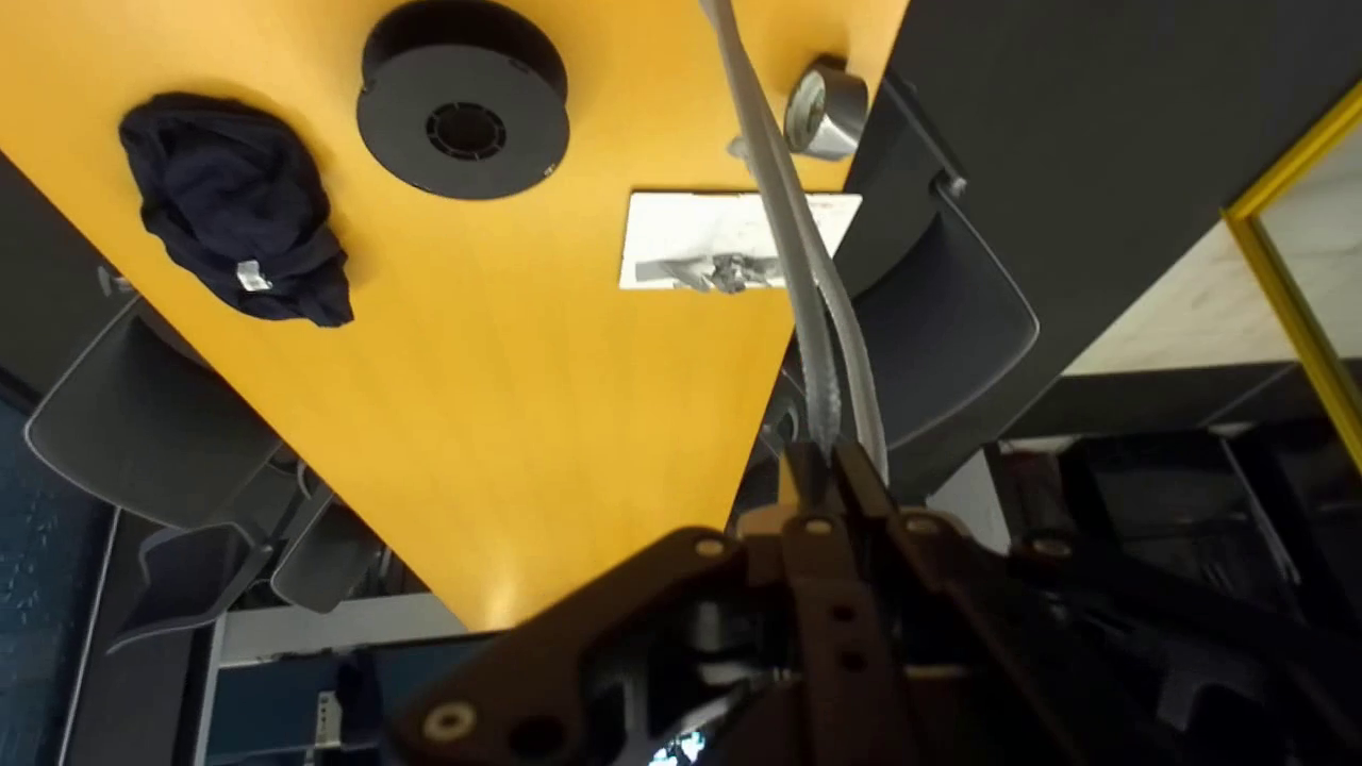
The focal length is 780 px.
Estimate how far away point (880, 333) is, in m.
1.321
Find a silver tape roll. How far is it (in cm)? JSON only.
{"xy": [841, 114], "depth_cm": 78.4}
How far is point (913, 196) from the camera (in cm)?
239.8
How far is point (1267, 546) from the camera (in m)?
4.773
